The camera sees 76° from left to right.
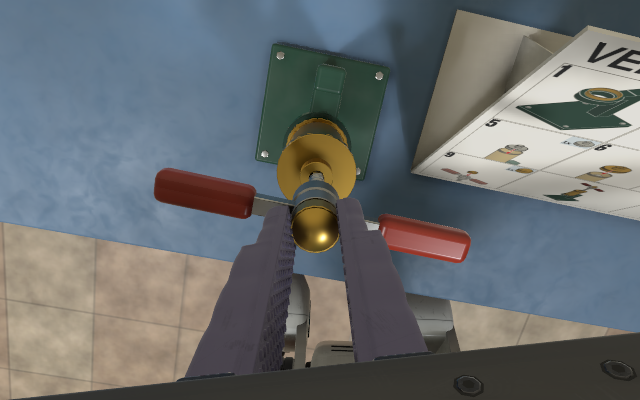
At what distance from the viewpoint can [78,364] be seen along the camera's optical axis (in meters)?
1.50

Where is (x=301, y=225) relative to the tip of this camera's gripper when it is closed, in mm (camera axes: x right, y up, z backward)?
(-7, 0, 13)

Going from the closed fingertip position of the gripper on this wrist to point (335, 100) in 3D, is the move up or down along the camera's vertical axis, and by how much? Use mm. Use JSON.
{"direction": "up", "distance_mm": 107}

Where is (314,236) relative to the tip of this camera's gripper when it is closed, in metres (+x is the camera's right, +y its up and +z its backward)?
(0.000, -0.005, 0.013)

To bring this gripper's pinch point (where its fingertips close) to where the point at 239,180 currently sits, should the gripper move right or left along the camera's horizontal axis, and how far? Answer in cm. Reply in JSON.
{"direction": "left", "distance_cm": 10.1}

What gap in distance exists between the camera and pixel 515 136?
0.36 m

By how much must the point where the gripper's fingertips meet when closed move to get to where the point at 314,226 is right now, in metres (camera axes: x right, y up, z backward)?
(0.000, 0.000, 0.014)

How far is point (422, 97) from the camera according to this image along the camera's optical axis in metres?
0.49

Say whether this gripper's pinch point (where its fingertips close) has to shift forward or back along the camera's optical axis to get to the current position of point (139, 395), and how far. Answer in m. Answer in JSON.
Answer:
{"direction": "back", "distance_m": 0.133}

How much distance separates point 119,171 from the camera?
0.52 metres

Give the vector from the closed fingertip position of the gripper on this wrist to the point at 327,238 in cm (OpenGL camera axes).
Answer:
(0.6, -0.6, 1.1)

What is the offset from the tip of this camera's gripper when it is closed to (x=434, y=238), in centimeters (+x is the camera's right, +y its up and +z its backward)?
(6.3, -0.8, -0.8)

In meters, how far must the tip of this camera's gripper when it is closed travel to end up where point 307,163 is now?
0.09

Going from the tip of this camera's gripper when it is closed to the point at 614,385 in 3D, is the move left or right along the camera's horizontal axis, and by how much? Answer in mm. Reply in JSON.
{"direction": "right", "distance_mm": 48}

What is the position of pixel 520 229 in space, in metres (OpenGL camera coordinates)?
(0.268, -0.039, -0.547)

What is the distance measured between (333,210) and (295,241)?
24 millimetres

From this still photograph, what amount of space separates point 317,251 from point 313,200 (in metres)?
0.03

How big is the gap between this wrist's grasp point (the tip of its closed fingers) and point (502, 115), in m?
0.21

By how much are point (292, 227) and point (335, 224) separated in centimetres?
2.1

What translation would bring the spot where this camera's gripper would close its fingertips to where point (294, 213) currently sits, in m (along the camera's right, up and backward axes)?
(-0.010, 0.006, 0.004)
